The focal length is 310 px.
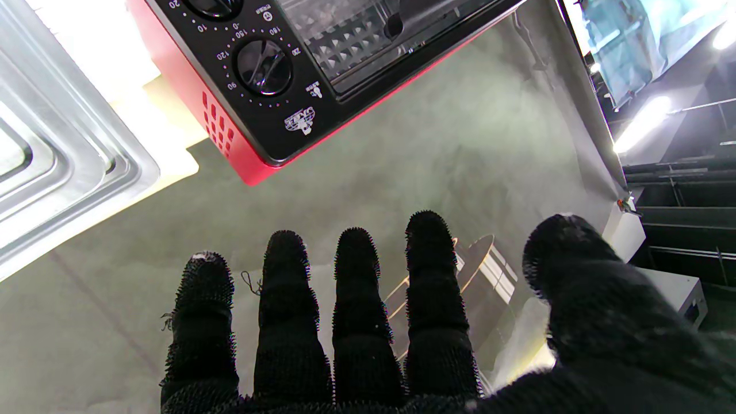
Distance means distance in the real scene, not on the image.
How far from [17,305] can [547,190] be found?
128.6 centimetres

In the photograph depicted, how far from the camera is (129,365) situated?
0.465 m

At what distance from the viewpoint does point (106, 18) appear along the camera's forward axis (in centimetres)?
27.4

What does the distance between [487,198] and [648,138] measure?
132.60 inches

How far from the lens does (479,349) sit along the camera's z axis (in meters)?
0.776

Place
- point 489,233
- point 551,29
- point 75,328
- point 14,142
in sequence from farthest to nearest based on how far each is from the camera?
point 551,29 → point 489,233 → point 75,328 → point 14,142

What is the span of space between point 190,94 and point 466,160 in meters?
0.754

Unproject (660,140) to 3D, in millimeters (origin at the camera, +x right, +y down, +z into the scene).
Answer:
(3024, -709, 3129)

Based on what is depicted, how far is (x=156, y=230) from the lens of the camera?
50.6 centimetres

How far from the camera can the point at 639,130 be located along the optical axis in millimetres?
3033

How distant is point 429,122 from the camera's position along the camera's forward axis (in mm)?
817

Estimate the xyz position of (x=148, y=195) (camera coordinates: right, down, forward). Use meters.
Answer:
(-0.343, -0.025, 0.504)

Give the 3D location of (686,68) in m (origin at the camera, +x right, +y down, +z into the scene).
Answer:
(3.221, -1.410, 3.039)

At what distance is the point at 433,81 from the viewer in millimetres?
810

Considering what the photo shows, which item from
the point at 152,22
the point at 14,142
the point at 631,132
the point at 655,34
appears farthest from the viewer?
the point at 631,132

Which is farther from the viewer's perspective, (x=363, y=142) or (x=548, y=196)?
(x=548, y=196)

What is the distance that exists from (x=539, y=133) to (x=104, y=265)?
1.201 meters

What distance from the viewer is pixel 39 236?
7.30 inches

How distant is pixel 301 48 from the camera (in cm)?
22.6

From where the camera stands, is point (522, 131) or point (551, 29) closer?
point (522, 131)

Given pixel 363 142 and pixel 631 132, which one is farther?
pixel 631 132

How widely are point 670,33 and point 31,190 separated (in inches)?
127.75

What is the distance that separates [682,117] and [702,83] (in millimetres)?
342
